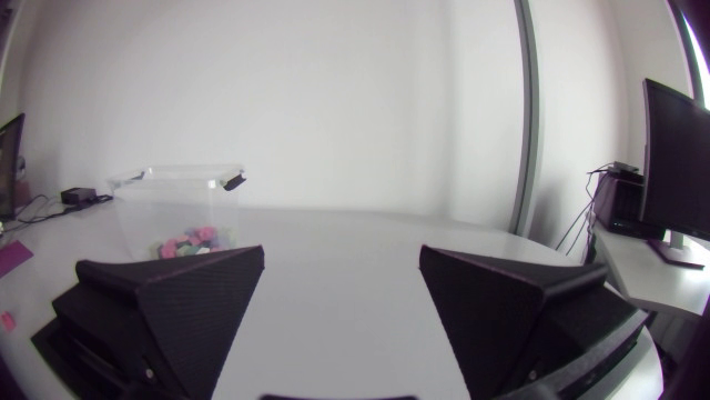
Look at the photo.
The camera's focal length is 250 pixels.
**Is the spot at column 372, row 389 or the spot at column 171, row 71 the nearer one?**
The spot at column 372, row 389

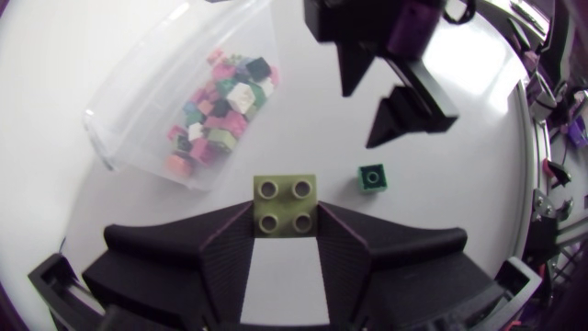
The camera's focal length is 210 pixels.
**Is the spot at column 337, row 24 or the spot at column 464, row 157 the nearer one?**
The spot at column 337, row 24

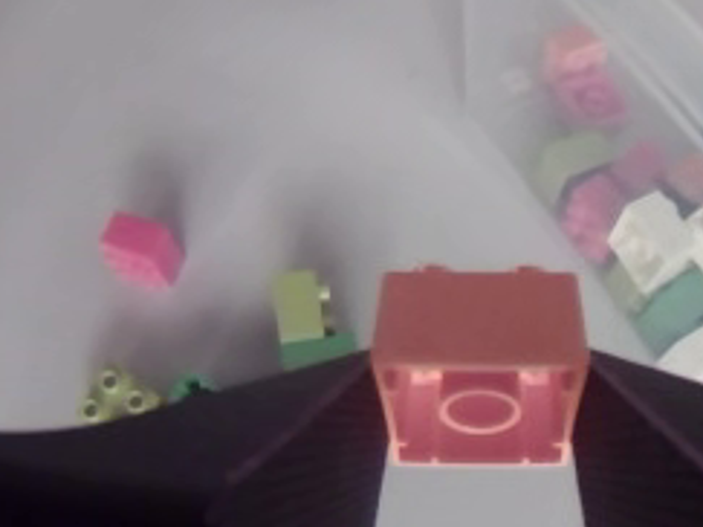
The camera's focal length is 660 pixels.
**Is the spot at column 351, row 253 or the spot at column 527, row 33 the nearer one?**
The spot at column 527, row 33

